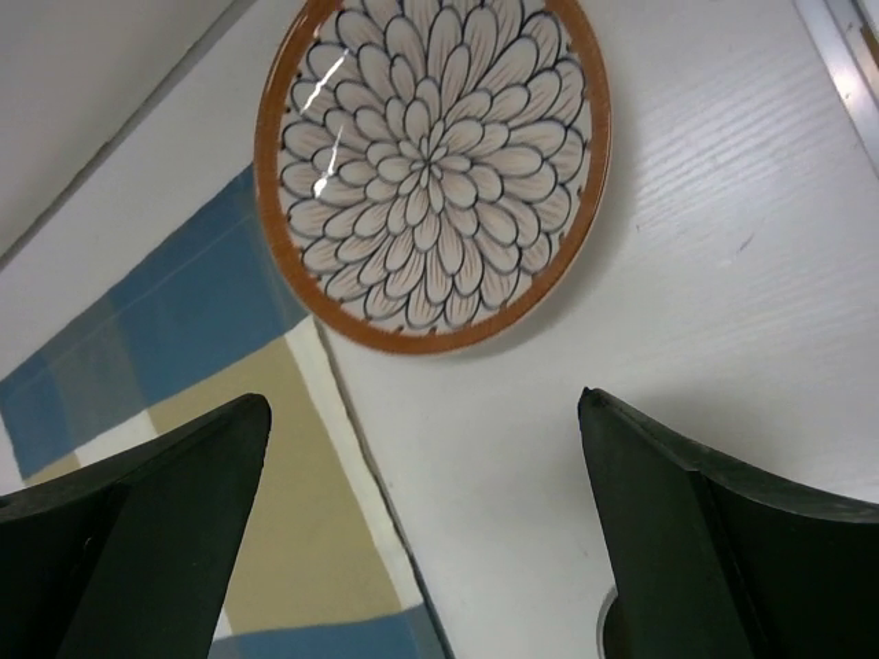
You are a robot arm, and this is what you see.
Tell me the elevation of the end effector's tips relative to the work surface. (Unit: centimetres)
Approx. 14.3 cm.
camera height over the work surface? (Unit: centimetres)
Approx. 26.8 cm.
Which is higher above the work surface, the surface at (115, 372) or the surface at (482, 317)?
The surface at (482, 317).
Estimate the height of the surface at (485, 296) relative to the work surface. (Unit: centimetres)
Approx. 1.6 cm.
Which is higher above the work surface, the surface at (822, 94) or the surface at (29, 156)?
The surface at (29, 156).
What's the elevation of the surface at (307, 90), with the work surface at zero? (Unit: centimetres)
Approx. 2.0 cm.
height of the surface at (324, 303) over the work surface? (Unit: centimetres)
Approx. 2.9 cm.
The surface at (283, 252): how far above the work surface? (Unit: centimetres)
Approx. 3.0 cm.
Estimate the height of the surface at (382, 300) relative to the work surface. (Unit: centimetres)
Approx. 1.7 cm.
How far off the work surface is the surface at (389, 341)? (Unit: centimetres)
Approx. 3.0 cm.
